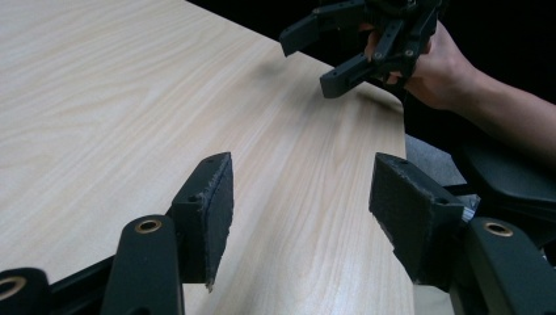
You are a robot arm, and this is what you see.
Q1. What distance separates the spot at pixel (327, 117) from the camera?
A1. 29.1 cm

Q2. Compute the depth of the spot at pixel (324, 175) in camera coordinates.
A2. 22.5 cm

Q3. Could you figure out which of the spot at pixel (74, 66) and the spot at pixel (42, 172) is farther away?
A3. The spot at pixel (74, 66)

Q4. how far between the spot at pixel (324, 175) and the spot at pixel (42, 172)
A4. 18.1 cm

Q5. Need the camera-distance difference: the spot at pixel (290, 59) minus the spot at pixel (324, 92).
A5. 13.7 cm

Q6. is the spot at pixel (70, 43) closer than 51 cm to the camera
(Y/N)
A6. Y

